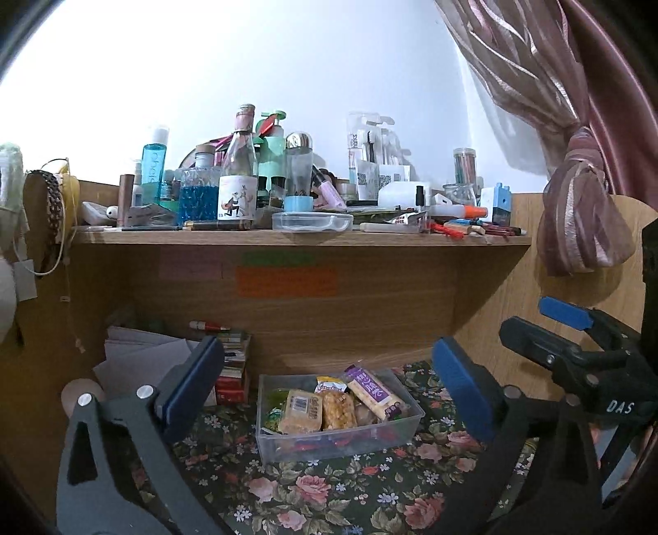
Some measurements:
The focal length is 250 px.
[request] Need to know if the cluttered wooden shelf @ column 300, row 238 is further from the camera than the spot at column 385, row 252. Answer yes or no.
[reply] No
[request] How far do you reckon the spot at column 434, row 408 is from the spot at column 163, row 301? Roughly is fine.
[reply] ~60 centimeters
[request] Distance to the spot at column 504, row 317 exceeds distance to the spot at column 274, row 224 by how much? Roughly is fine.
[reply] Around 15 centimeters, I think.
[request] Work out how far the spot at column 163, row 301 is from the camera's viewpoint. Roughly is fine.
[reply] Approximately 45 centimeters.
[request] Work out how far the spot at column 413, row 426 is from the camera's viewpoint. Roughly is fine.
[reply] It's about 33 centimeters away.
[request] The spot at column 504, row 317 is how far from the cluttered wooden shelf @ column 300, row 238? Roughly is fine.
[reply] I'd say 44 centimeters.
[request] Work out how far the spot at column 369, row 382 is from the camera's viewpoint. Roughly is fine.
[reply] Depth: 37 centimeters.
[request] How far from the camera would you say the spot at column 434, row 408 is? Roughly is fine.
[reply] 42 centimeters.
